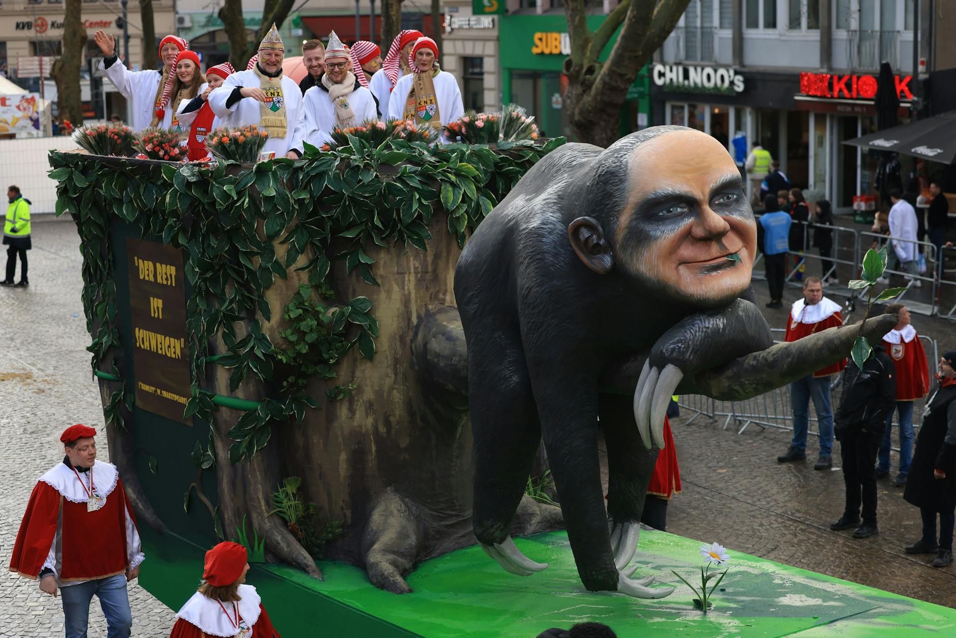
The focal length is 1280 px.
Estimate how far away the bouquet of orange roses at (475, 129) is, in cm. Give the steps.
Edge pixels: (444, 128), (499, 133)
True size ≈ 30.6 cm
Apparent size = sqrt((499 - 444)^2 + (133 - 128)^2) = 55 px
Depth = focal length * true size / apparent size = 1280 * 30.6 / 55 = 712.1 cm
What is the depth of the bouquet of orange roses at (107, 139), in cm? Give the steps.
Edge pixels: (71, 135), (135, 138)
True size ≈ 39.5 cm
Apparent size = sqrt((135 - 71)^2 + (138 - 135)^2) = 64 px
Depth = focal length * true size / apparent size = 1280 * 39.5 / 64 = 790.0 cm
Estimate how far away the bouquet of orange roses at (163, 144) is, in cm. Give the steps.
Edge pixels: (133, 145), (185, 148)
True size ≈ 30.5 cm
Apparent size = sqrt((185 - 133)^2 + (148 - 145)^2) = 52 px
Depth = focal length * true size / apparent size = 1280 * 30.5 / 52 = 750.8 cm
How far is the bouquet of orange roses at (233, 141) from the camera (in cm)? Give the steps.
Edge pixels: (206, 143), (268, 138)
True size ≈ 33.0 cm
Apparent size = sqrt((268 - 206)^2 + (143 - 138)^2) = 62 px
Depth = focal length * true size / apparent size = 1280 * 33.0 / 62 = 681.3 cm
